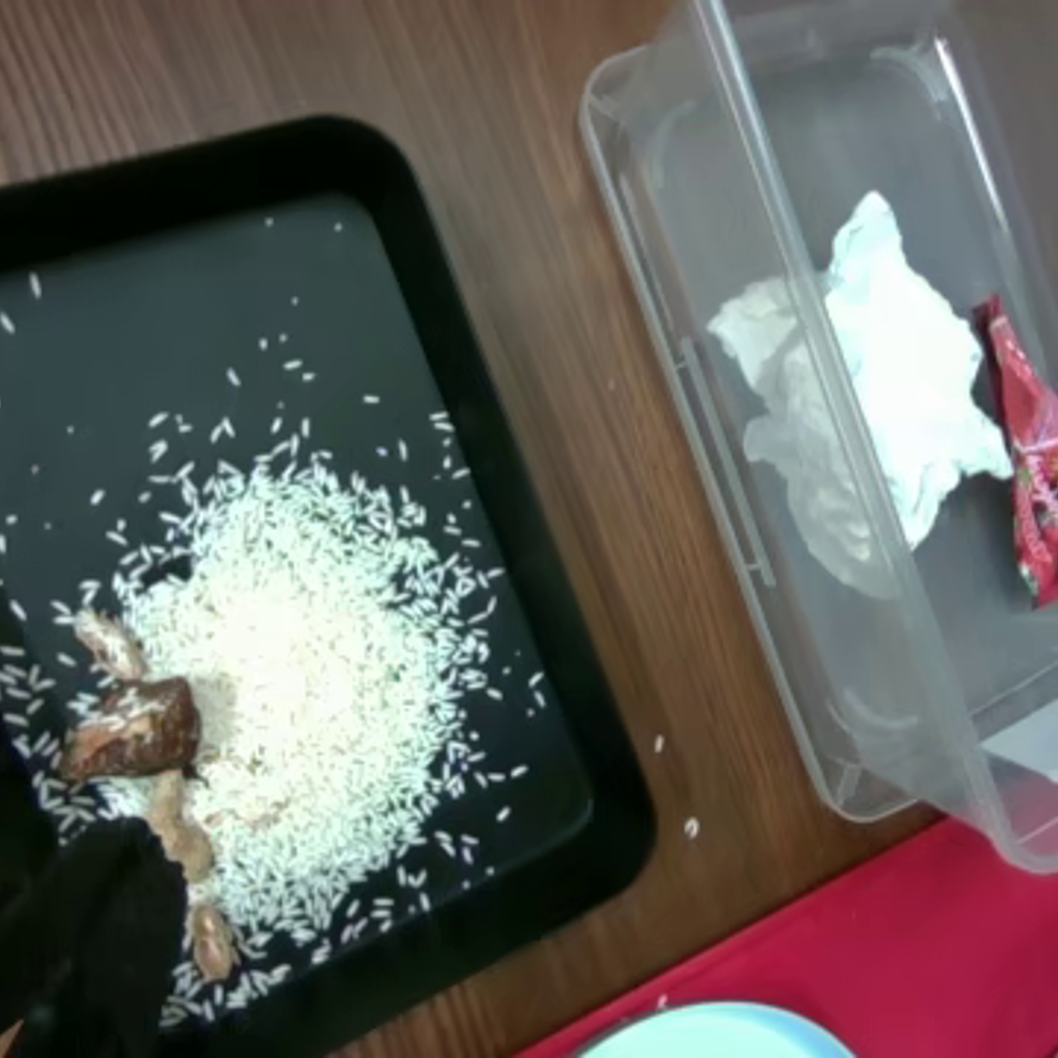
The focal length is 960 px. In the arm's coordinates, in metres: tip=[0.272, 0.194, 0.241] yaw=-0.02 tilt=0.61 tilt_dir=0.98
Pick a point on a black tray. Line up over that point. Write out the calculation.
Black tray: at (227, 245)
Spot straight below the gripper: (377, 656)
Offset right in the image ≈ -0.052 m
Offset up in the image ≈ 0.139 m
Image right, in the arm's axes = (cos(yaw), sin(yaw)) = (cos(-0.02), sin(-0.02)) = (1.000, -0.020)
Image up, in the arm's axes = (-sin(yaw), cos(yaw)) = (0.020, 1.000)
Move = offset right × image right + offset up × image up = -0.052 × (1.000, -0.020) + 0.139 × (0.020, 1.000) = (-0.049, 0.140) m
Goal = tip + move = (0.272, 0.194) + (-0.049, 0.140) = (0.223, 0.334) m
Length of the move = √((-0.049)² + 0.140²) = 0.148 m
Lined up to begin with (within 0.02 m)? 0.148 ≥ 0.02, so no
